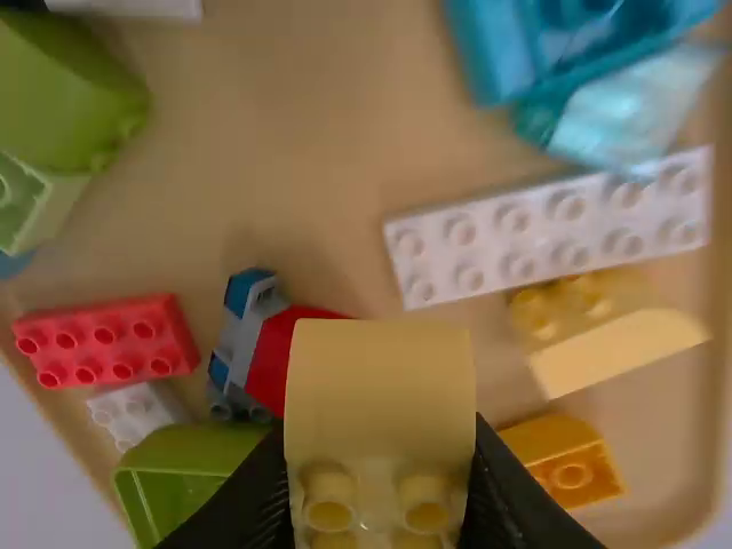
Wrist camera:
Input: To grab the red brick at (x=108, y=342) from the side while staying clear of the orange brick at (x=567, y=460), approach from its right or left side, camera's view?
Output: Left
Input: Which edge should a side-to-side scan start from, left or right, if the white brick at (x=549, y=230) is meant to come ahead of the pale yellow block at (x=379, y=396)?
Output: Right
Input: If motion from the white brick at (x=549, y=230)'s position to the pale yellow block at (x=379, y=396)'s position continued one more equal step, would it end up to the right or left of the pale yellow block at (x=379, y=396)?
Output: Left
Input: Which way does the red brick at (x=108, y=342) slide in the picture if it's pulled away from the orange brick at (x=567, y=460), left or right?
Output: Left
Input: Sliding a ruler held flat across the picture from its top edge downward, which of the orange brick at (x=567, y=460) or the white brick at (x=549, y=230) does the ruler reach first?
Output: The white brick
